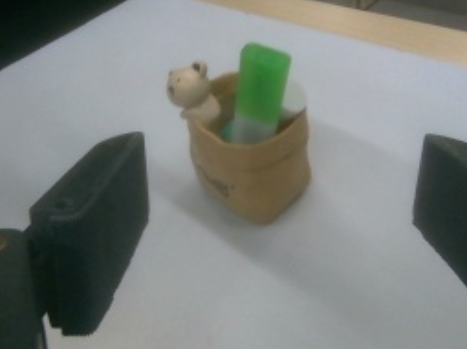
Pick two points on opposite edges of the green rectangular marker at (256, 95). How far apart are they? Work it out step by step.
Physical span ≈ 2.5 cm
Edges: (236, 91), (282, 100)
Span in pixels = √((282 − 236)² + (100 − 91)²) = 47 px
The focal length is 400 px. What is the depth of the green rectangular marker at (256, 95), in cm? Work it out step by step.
Depth = focal length × physical span / span in pixels = 400 × 2.5 / 47 = 21.3 cm
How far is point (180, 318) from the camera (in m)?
0.23
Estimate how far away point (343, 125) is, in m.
0.33
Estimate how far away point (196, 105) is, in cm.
24.0
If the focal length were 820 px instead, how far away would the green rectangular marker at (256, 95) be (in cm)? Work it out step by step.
Depth = focal length × physical span / span in pixels = 820 × 2.5 / 47 = 43.6 cm
